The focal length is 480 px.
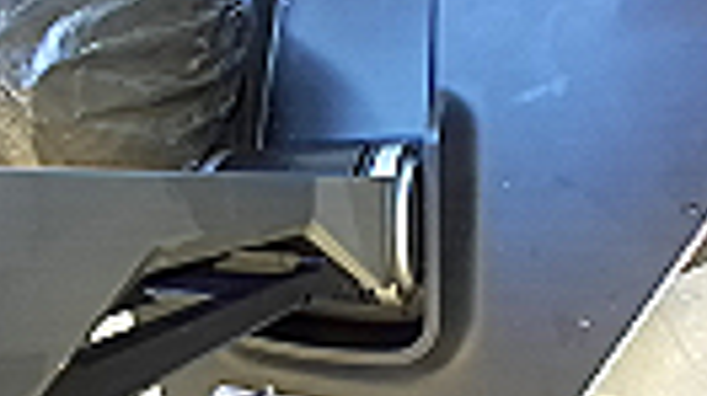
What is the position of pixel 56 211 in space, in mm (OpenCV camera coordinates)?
(-78, 3, 127)

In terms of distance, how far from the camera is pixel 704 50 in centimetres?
34.7

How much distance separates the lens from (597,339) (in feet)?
1.148

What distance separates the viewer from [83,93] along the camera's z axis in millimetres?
301

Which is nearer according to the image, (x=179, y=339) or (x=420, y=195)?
(x=179, y=339)

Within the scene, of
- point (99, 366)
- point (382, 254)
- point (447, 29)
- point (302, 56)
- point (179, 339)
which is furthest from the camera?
point (302, 56)

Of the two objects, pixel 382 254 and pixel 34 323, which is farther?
pixel 382 254

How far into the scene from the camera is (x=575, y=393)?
351mm

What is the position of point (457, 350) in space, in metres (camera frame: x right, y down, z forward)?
(0.080, 0.118, 0.375)

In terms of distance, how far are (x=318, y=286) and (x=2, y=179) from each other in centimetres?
19.2

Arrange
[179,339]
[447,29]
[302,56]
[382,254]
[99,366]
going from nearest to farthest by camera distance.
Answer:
[99,366], [179,339], [382,254], [447,29], [302,56]

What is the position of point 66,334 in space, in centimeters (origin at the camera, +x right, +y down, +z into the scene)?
(-7.9, 3.8, 13.5)

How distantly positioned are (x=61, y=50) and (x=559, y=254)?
0.363 m

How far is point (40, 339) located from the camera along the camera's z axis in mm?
129

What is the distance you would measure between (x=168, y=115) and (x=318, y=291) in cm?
17.2

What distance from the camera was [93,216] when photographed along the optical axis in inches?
5.41

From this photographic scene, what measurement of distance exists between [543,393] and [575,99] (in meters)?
0.224

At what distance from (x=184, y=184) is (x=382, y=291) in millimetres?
191

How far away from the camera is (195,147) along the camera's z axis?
1.248ft

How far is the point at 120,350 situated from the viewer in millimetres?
167

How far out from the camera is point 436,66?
410 mm

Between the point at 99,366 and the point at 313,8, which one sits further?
the point at 313,8

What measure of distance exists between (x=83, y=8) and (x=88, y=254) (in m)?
0.233
